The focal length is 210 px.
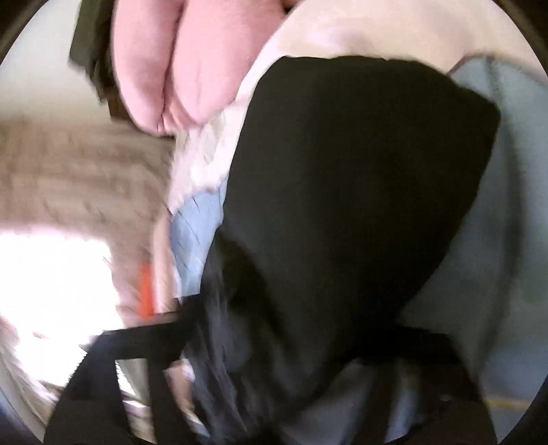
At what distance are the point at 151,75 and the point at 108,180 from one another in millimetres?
1180

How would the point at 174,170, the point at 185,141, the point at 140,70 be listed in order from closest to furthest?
the point at 140,70 → the point at 185,141 → the point at 174,170

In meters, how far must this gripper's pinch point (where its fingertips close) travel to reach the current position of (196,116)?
0.35

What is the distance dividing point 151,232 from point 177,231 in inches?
33.23

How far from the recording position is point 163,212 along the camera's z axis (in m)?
1.03

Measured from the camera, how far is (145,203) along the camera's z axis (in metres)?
1.19

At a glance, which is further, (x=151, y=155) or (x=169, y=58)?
(x=151, y=155)

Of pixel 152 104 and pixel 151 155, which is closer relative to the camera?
pixel 152 104

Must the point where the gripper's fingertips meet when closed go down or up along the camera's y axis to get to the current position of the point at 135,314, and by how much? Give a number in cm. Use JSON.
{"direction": "down", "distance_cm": 58.6}

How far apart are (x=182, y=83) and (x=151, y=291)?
1.21 m

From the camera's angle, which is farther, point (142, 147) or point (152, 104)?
point (142, 147)

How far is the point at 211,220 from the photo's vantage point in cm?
29.8

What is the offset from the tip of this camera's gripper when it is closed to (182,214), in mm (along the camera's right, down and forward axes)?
(-218, -58, 354)

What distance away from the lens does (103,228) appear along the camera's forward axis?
1.05 metres

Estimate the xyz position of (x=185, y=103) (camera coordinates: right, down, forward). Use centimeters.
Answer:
(-15.7, -22.0, 31.8)

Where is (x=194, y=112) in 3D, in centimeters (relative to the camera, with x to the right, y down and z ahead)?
(-14.4, -20.8, 33.7)

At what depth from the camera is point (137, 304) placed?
114.7cm

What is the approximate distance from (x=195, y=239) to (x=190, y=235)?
0.05m

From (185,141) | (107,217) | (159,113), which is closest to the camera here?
(159,113)

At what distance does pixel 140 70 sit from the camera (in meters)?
0.23

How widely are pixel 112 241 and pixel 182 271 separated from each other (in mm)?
985

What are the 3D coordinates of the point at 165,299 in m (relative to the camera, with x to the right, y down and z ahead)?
(-0.523, 0.378, 0.898)

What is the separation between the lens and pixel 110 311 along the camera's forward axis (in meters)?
1.02

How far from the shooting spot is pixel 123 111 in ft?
3.35

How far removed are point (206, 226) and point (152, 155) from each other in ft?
3.94

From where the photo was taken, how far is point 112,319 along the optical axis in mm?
1016
